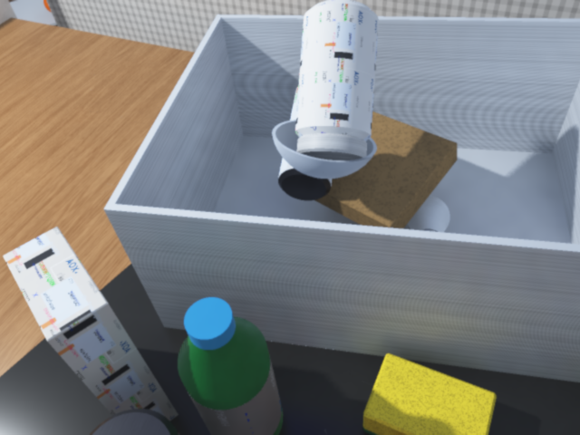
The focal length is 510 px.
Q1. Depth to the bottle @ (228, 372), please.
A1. 326 millimetres

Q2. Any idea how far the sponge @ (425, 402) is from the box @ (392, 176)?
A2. 222 millimetres

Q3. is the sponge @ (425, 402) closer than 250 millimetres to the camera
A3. no

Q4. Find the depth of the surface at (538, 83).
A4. 555 millimetres

